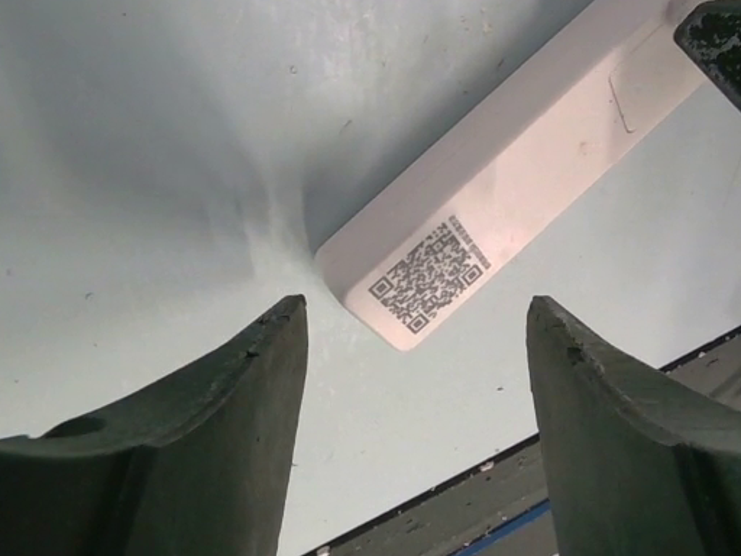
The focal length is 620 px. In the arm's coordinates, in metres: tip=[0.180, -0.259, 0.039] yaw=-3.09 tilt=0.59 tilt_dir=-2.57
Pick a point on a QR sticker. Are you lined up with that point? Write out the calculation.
QR sticker: at (445, 265)
Going straight down, the gripper lands at: (395, 286)
Gap right in the image ≈ 0.014 m
Gap up in the image ≈ 0.001 m
Image right, in the arm's axes = (cos(yaw), sin(yaw)) = (cos(-3.09), sin(-3.09)) = (-0.999, -0.052)
Image up, in the arm's axes = (-sin(yaw), cos(yaw)) = (0.052, -0.999)
Move = gap right * image right + gap up * image up = 0.014 * (-0.999, -0.052) + 0.001 * (0.052, -0.999) = (-0.014, -0.002) m
Goal = tip + move = (0.180, -0.259) + (-0.014, -0.002) = (0.166, -0.261) m
Distance to move = sqrt((-0.014)^2 + (-0.002)^2) = 0.014 m
Lined up (within 0.02 m)? 0.014 < 0.02, so yes
